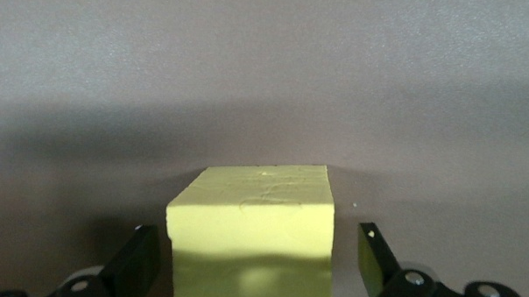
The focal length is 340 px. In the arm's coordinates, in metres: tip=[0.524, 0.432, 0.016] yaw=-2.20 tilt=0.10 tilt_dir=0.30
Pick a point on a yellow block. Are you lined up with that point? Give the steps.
Yellow block: pixel (250, 225)
Spot straight below the gripper: (260, 228)
Offset right in the image ≈ 0.003 m
Offset up in the image ≈ 0.020 m
Image right, in the arm's axes = (cos(yaw), sin(yaw)) = (cos(-2.20), sin(-2.20)) = (-0.589, -0.808)
Image up, in the arm's axes = (-sin(yaw), cos(yaw)) = (0.808, -0.589)
Move = offset right × image right + offset up × image up = 0.003 × (-0.589, -0.808) + 0.020 × (0.808, -0.589) = (0.014, -0.014) m
Goal = tip + move = (0.524, 0.432) + (0.014, -0.014) = (0.538, 0.418) m
Length of the move = √(0.014² + (-0.014)²) = 0.01980 m
Lined up (within 0.02 m)? 0.01980 < 0.02, so yes
